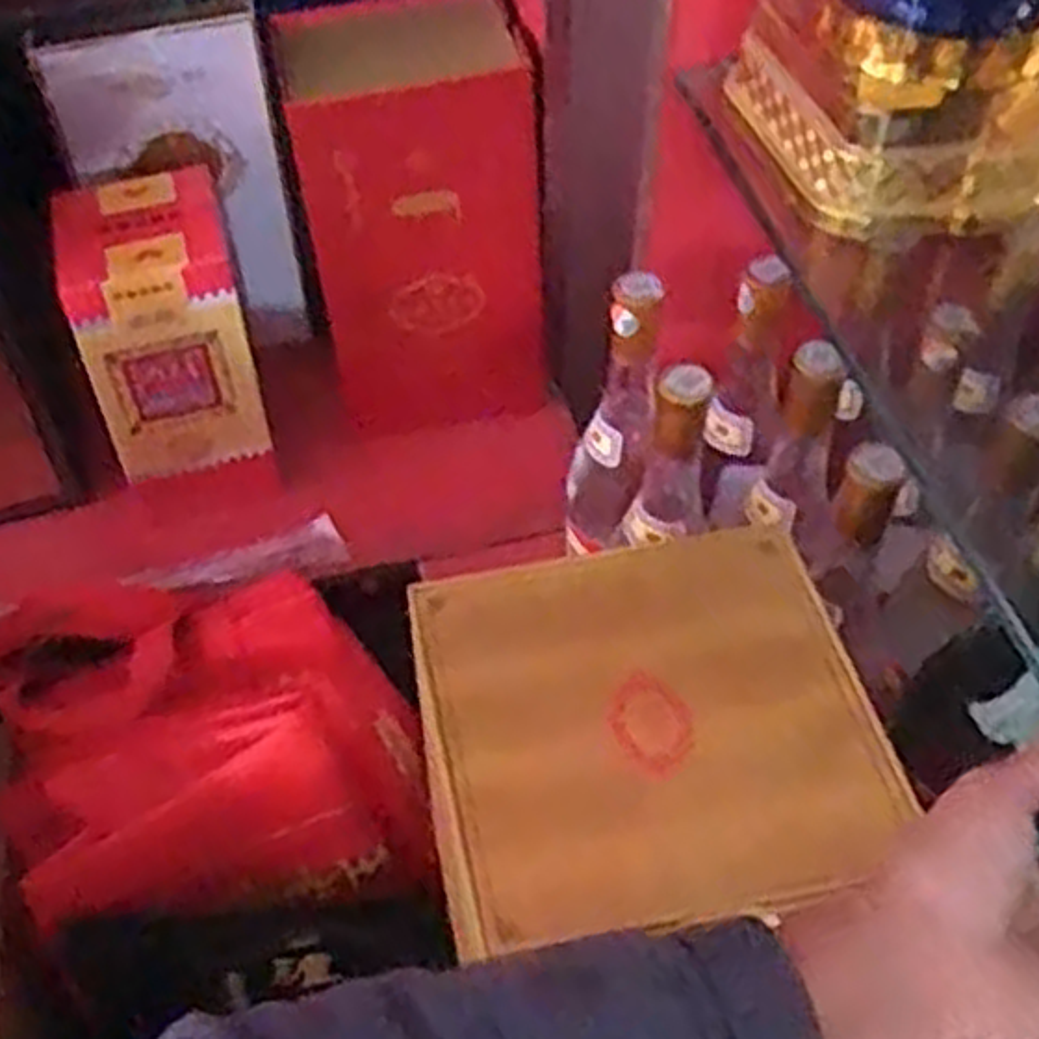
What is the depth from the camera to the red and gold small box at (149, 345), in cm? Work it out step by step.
Edges: (125, 179), (189, 474)
Actual size parallel to the image plane ≈ 21.7 cm
Size in the image = √((189 − 125)² + (474 − 179)²) = 302 px
Focal length ≈ 1260 px
Depth = focal length × actual size / size in the image = 1260 × 21.7 / 302 = 90.5 cm
